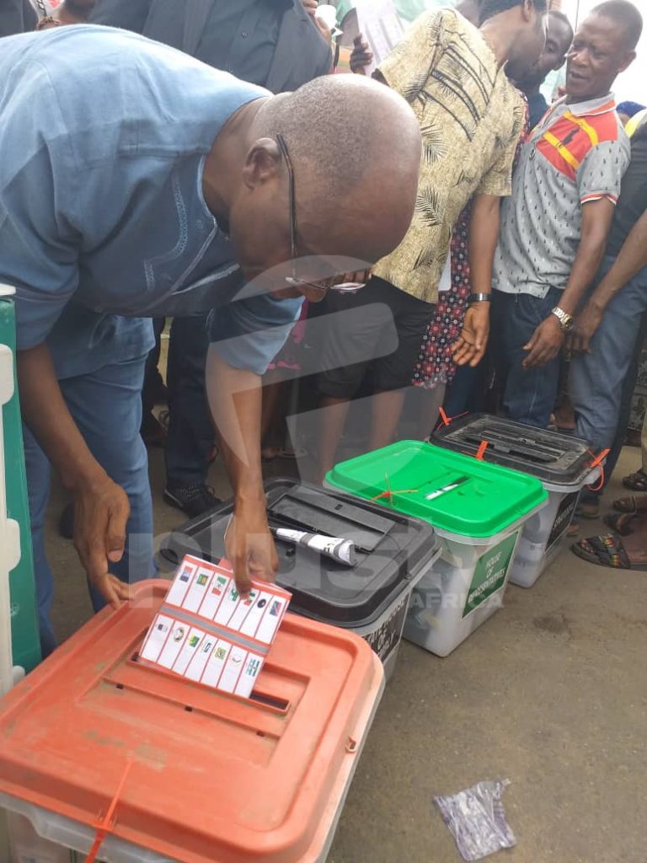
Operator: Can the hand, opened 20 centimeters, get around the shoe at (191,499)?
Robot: yes
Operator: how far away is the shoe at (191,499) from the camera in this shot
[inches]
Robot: 104.4 inches
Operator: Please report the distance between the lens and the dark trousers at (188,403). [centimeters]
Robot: 253.3 centimeters
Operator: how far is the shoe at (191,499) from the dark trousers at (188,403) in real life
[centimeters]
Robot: 31.8 centimeters
